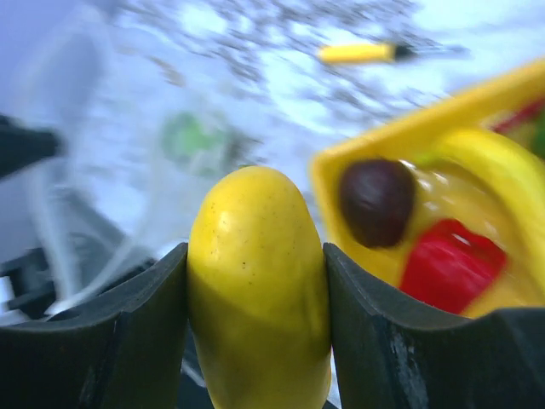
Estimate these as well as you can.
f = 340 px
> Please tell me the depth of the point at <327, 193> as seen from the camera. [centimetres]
Around 31.4 cm.
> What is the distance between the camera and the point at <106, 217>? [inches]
About 22.3 in from the camera.
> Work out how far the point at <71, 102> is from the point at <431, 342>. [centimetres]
It's about 76.6 cm.
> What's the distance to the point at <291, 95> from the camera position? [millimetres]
It's 408 mm away.
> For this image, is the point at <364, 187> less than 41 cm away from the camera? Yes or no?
yes
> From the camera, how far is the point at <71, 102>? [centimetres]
Maybe 64.8 cm.
